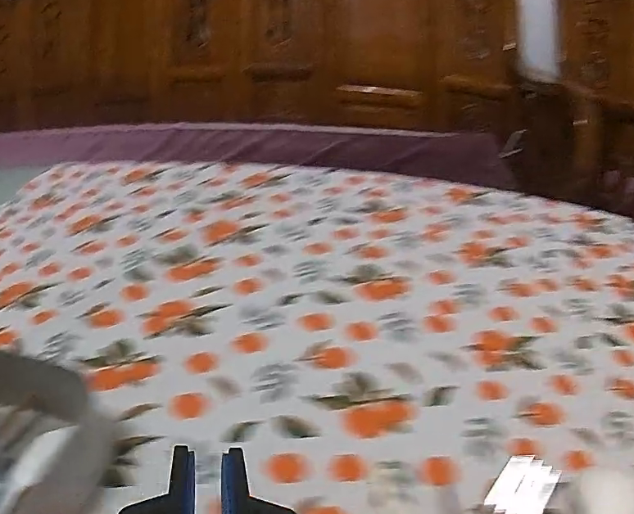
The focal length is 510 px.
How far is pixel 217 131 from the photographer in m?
1.179

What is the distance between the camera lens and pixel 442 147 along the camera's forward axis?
109.9 cm

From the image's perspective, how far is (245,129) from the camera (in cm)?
117.7

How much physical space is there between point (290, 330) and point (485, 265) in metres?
0.210

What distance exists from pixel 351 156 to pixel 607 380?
0.768 m

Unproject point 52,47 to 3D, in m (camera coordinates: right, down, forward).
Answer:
(-0.763, -0.682, 1.309)

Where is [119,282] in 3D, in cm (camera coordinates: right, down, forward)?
(-17.1, 2.0, 41.5)

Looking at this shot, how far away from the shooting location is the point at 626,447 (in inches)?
11.00

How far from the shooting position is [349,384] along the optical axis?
324 millimetres

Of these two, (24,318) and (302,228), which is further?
(302,228)

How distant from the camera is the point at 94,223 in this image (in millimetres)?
524

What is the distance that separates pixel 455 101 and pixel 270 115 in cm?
46.6

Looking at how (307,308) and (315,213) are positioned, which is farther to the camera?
(315,213)

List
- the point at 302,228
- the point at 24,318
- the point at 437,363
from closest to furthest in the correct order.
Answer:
1. the point at 437,363
2. the point at 24,318
3. the point at 302,228

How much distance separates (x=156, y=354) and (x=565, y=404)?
295mm

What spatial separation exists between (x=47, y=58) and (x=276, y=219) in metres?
1.252

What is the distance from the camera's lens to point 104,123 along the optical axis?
4.435ft

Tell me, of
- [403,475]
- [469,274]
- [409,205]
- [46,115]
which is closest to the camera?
[403,475]

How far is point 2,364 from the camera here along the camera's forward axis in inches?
10.34

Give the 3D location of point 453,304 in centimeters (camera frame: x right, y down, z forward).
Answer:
(11.3, 3.5, 40.7)

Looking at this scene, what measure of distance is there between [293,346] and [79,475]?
17.7cm

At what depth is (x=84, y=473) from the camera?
0.221 meters

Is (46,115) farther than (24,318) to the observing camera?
Yes
